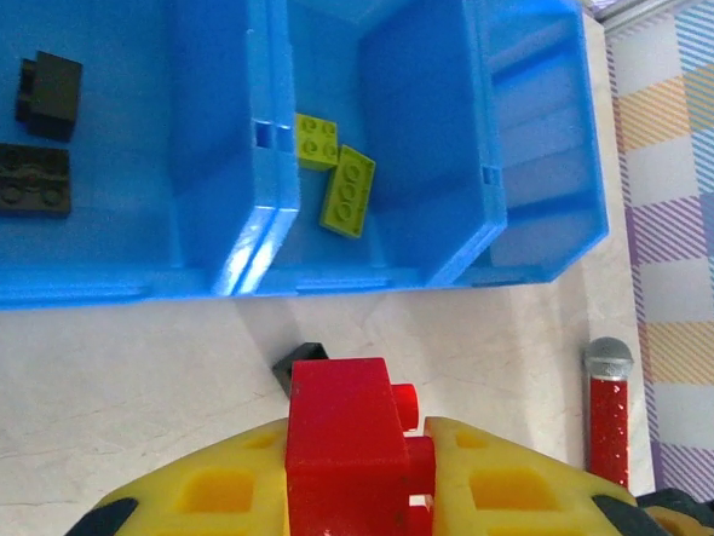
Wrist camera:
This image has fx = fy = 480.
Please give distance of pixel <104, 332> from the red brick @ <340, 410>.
22.3 centimeters.
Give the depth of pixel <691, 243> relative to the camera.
66.2 centimeters.
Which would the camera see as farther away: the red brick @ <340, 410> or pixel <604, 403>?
Pixel <604, 403>.
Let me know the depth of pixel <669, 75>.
68.2 centimeters.
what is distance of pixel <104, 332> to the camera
25.9 centimeters.
